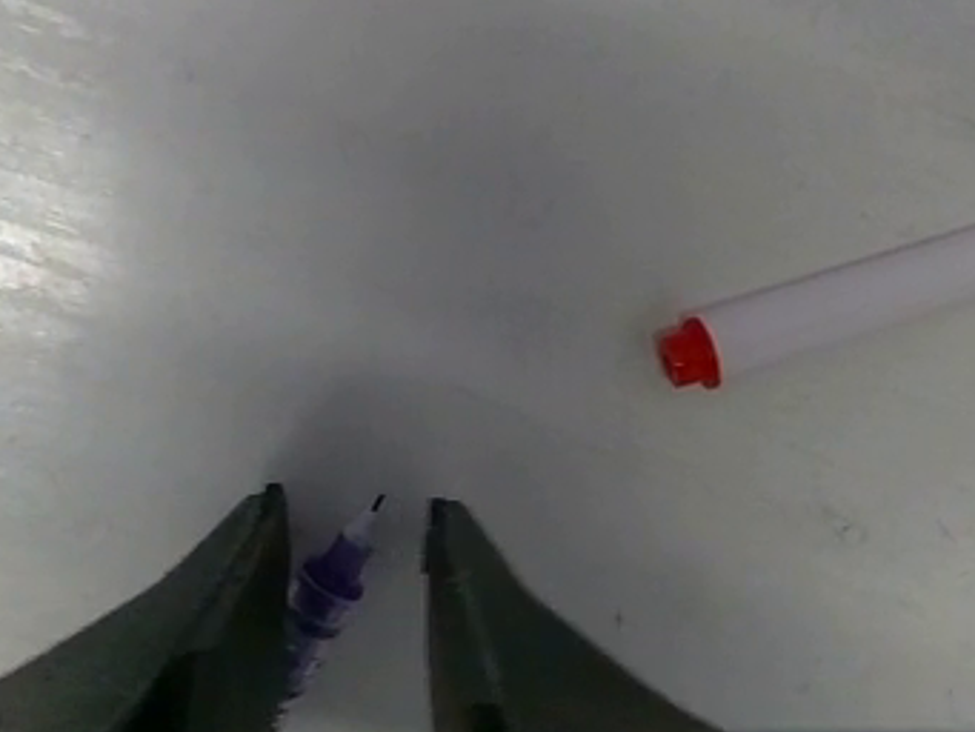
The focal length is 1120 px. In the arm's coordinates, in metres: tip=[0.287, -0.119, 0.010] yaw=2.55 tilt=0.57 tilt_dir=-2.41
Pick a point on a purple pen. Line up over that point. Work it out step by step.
Purple pen: at (330, 587)
Spot straight below the gripper: (352, 509)
Offset right in the image ≈ -0.004 m
Offset up in the image ≈ -0.011 m
Image right, in the arm's axes = (cos(yaw), sin(yaw)) = (cos(2.55), sin(2.55)) = (-0.830, 0.558)
Image up, in the arm's axes = (-sin(yaw), cos(yaw)) = (-0.558, -0.830)
Move = offset right × image right + offset up × image up = -0.004 × (-0.830, 0.558) + (-0.011) × (-0.558, -0.830) = (0.009, 0.007) m
Goal = tip + move = (0.287, -0.119) + (0.009, 0.007) = (0.296, -0.112) m
Distance to move = √(0.009² + 0.007²) = 0.011 m
Lined up already (within 0.02 m)? 0.011 < 0.02, so yes
